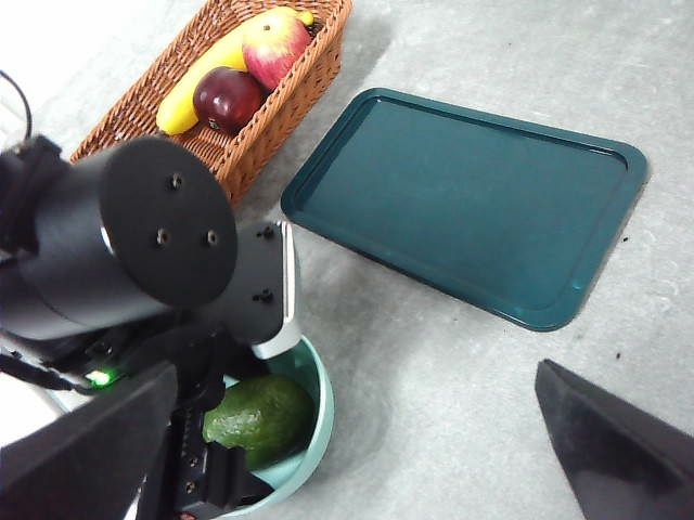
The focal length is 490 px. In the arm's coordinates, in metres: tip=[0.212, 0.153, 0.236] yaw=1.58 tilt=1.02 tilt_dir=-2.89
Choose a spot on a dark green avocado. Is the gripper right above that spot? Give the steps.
Dark green avocado: at (258, 420)
Spot straight below the gripper: (480, 502)
Error right in the image ~ -0.118 m
Error up in the image ~ 0.040 m
Image right, in the arm's axes = (cos(yaw), sin(yaw)) = (cos(1.58), sin(1.58)) = (-0.009, 1.000)
Image up, in the arm's axes = (-sin(yaw), cos(yaw)) = (-1.000, -0.009)
Move = error right * image right + error up * image up = -0.118 * (-0.009, 1.000) + 0.040 * (-1.000, -0.009) = (-0.039, -0.118) m
New position = tip + move = (0.212, 0.153) + (-0.039, -0.118) = (0.173, 0.035) m
Length of the move = sqrt((-0.039)**2 + (-0.118)**2) = 0.124 m
Lined up (within 0.02 m)? 0.124 >= 0.02, so no
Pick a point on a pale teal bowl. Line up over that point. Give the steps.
Pale teal bowl: at (324, 403)
Spot straight below the gripper: (480, 502)
Error right in the image ~ -0.072 m
Error up in the image ~ 0.044 m
Image right, in the arm's axes = (cos(yaw), sin(yaw)) = (cos(1.58), sin(1.58)) = (-0.009, 1.000)
Image up, in the arm's axes = (-sin(yaw), cos(yaw)) = (-1.000, -0.009)
Move = error right * image right + error up * image up = -0.072 * (-0.009, 1.000) + 0.044 * (-1.000, -0.009) = (-0.043, -0.072) m
New position = tip + move = (0.212, 0.153) + (-0.043, -0.072) = (0.169, 0.081) m
Length of the move = sqrt((-0.043)**2 + (-0.072)**2) = 0.084 m
Lined up before moving (within 0.02 m)? 0.084 >= 0.02, so no
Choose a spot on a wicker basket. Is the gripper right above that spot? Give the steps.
Wicker basket: at (271, 119)
Spot straight below the gripper: (480, 502)
Error right in the image ~ -0.139 m
Error up in the image ~ 0.315 m
Image right, in the arm's axes = (cos(yaw), sin(yaw)) = (cos(1.58), sin(1.58)) = (-0.009, 1.000)
Image up, in the arm's axes = (-sin(yaw), cos(yaw)) = (-1.000, -0.009)
Move = error right * image right + error up * image up = -0.139 * (-0.009, 1.000) + 0.315 * (-1.000, -0.009) = (-0.314, -0.142) m
New position = tip + move = (0.212, 0.153) + (-0.314, -0.142) = (-0.102, 0.011) m
Length of the move = sqrt((-0.314)**2 + (-0.142)**2) = 0.345 m
Lined up (within 0.02 m)? 0.345 >= 0.02, so no
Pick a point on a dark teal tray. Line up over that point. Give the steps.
Dark teal tray: at (467, 205)
Spot straight below the gripper: (480, 502)
Error right in the image ~ 0.021 m, ignoring height (the point only appears left of the landing spot because of the viewpoint)
Error up in the image ~ 0.210 m
Image right, in the arm's axes = (cos(yaw), sin(yaw)) = (cos(1.58), sin(1.58)) = (-0.009, 1.000)
Image up, in the arm's axes = (-sin(yaw), cos(yaw)) = (-1.000, -0.009)
Move = error right * image right + error up * image up = 0.021 * (-0.009, 1.000) + 0.210 * (-1.000, -0.009) = (-0.210, 0.019) m
New position = tip + move = (0.212, 0.153) + (-0.210, 0.019) = (0.002, 0.172) m
Length of the move = sqrt((-0.210)**2 + 0.019**2) = 0.211 m
Lined up before moving (within 0.02 m)? 0.211 >= 0.02, so no
